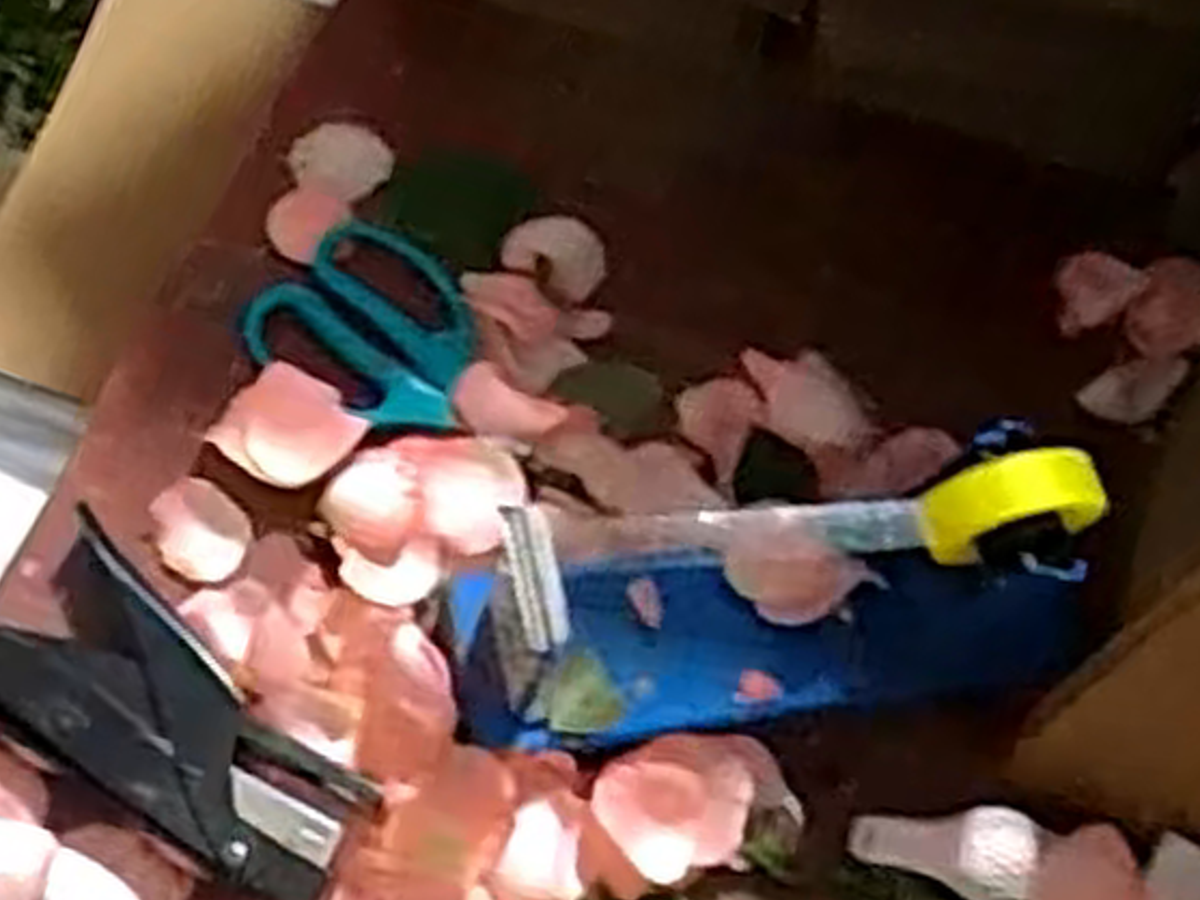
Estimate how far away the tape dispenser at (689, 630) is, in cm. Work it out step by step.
Endpoints: (449, 643), (1105, 513)
Actual size ~ 20.5 cm
Size in pixels = sqrt((1105 - 449)**2 + (643 - 513)**2) = 669 px
Focal length ~ 1690 px
Distance = focal length * actual size / size in pixels = 1690 * 20.5 / 669 = 51.8 cm
